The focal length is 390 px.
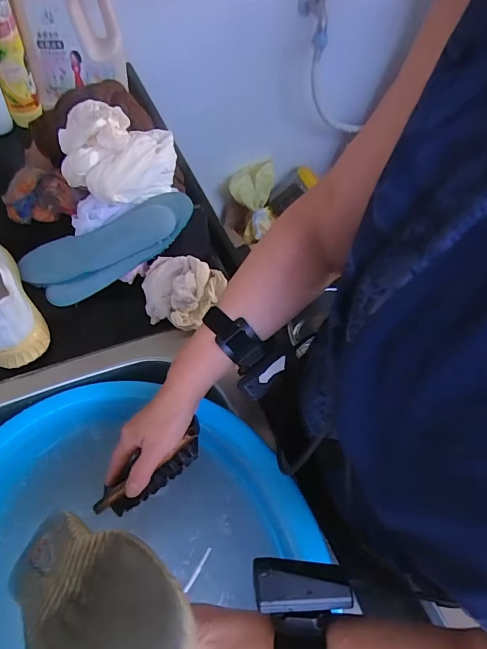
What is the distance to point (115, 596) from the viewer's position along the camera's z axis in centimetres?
22.7

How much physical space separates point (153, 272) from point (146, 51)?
787 millimetres

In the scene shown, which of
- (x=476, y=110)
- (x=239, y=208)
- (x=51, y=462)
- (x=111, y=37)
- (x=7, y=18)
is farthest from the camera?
(x=239, y=208)

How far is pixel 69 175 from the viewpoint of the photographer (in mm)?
522

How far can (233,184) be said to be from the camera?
112.1 centimetres

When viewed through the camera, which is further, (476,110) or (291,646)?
(291,646)

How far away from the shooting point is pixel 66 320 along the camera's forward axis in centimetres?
51.4

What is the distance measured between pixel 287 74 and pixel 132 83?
1.564 feet

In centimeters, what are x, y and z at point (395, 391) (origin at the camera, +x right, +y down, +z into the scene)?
(8.3, 4.0, 22.6)

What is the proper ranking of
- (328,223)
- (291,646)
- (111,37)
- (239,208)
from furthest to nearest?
(239,208) > (111,37) > (328,223) > (291,646)

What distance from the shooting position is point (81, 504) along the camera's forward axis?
47.6cm

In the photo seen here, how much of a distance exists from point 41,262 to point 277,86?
0.916 meters

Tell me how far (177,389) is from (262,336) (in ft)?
0.345

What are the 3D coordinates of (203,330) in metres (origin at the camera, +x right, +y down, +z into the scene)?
(-0.043, 0.010, 0.392)

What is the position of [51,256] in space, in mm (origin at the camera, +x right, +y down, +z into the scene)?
(-282, -94, 551)

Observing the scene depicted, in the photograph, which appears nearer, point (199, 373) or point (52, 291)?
point (199, 373)

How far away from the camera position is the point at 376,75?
1.062 metres

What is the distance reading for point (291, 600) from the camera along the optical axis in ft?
0.878

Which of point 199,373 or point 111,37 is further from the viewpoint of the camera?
point 111,37

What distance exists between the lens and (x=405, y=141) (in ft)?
0.717

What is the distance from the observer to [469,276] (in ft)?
0.623

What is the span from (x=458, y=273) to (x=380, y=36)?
102.6 cm

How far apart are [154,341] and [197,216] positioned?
19.8 centimetres
